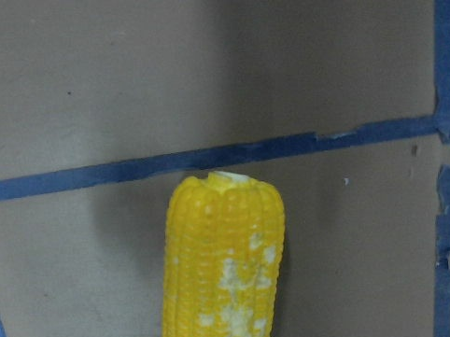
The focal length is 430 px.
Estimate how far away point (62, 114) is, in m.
0.195
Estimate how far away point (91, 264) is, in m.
0.217
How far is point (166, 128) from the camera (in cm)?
19.8
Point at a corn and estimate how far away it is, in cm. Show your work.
Position in the image: (225, 224)
Endpoints: (164, 308), (273, 314)
Size in the image = √((273 − 164)² + (314 − 308)²) = 109 px
Physical size ≈ 4.7 cm
Distance = focal length × physical size ÷ size in the image = 430 × 4.7 ÷ 109 = 18.5 cm
